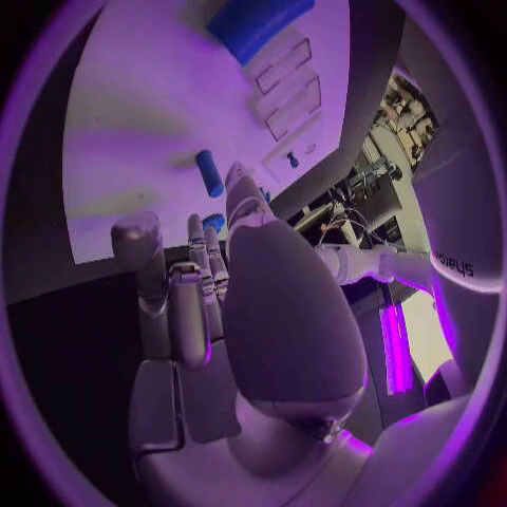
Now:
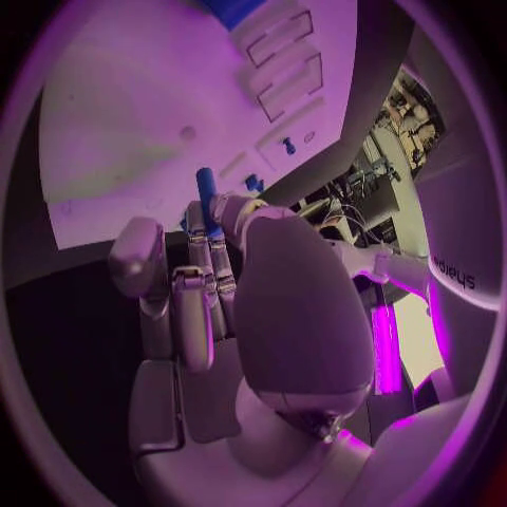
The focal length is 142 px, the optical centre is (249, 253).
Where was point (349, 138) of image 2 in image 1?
[347, 144]
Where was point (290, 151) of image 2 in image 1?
[294, 164]
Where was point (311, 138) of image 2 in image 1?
[312, 150]
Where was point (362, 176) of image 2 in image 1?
[363, 178]
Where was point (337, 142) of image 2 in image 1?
[336, 150]
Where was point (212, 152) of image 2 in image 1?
[224, 171]
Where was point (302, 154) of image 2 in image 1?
[304, 165]
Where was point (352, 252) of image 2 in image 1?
[357, 255]
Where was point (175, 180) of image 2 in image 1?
[190, 197]
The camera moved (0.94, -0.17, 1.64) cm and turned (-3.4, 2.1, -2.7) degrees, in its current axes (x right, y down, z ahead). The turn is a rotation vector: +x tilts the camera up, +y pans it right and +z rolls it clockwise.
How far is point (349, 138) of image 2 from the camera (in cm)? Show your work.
Match in image 1: (347, 144)
Lens distortion: too large to triangulate
Depth: about 26.8 cm
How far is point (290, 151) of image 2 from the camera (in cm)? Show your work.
Match in image 1: (294, 164)
Lens distortion: too large to triangulate
Depth: about 18.6 cm
